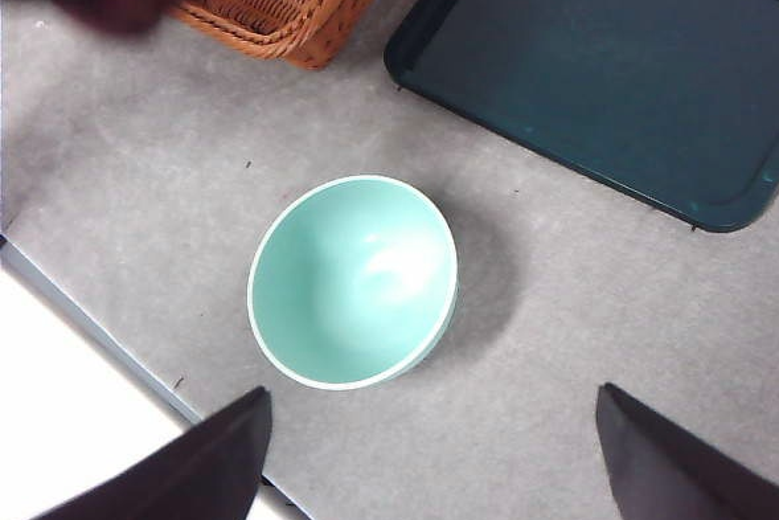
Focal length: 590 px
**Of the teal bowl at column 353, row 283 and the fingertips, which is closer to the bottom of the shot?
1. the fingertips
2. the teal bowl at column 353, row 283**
1

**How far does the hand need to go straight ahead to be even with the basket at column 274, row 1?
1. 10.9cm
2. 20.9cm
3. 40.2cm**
3

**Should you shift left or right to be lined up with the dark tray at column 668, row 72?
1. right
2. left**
1

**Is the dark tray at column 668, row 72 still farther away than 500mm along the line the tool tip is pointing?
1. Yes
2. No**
2

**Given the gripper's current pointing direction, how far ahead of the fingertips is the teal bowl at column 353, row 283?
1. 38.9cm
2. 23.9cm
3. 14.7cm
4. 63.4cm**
2

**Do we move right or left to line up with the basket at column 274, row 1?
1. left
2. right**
1

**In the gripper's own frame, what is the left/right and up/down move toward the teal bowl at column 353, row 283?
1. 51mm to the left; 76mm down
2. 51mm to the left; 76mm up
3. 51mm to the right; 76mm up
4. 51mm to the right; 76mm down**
1

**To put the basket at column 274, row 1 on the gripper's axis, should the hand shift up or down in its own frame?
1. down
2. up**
2

